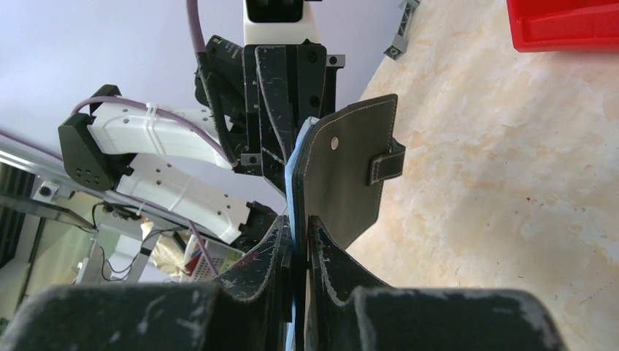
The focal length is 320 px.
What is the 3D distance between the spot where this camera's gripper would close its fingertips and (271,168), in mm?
113

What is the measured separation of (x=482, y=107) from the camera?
337 mm

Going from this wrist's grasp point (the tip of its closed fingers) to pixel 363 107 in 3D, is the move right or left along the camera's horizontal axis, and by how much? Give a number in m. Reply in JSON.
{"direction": "right", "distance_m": 0.033}

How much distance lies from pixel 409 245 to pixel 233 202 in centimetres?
30.0

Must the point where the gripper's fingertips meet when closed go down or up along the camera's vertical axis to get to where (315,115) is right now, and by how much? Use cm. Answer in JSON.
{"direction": "up", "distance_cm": 6.5}

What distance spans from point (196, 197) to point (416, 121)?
13.83 inches

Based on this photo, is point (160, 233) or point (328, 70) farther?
point (160, 233)

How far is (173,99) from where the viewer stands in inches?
29.45

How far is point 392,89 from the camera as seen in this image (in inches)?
22.71

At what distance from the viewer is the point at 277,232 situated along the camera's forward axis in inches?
4.51

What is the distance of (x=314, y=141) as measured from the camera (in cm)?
13.8

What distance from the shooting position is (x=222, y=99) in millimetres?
314

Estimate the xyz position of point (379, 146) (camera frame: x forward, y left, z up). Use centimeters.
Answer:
(18.3, -4.1, 1.8)

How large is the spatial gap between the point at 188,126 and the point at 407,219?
283 mm

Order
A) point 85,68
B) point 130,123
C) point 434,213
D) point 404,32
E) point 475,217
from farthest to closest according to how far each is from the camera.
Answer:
point 85,68
point 404,32
point 130,123
point 434,213
point 475,217

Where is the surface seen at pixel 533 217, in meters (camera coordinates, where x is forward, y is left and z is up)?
(0.236, -0.169, -0.030)

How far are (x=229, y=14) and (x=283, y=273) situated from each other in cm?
72.5

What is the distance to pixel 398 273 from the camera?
35.0 cm

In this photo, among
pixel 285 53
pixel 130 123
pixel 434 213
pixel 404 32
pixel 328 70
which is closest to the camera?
pixel 285 53

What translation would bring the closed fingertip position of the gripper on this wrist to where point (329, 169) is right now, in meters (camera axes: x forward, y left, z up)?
(0.003, -0.014, 0.024)

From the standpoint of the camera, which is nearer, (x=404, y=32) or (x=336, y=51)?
(x=404, y=32)

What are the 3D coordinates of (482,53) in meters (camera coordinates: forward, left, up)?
(0.379, -0.209, 0.151)

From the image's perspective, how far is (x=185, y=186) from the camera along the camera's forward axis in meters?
0.489

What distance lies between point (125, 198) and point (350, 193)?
803 mm

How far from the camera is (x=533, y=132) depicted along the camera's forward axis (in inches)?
10.50

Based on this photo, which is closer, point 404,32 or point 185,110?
point 185,110

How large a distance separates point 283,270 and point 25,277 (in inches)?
200.52
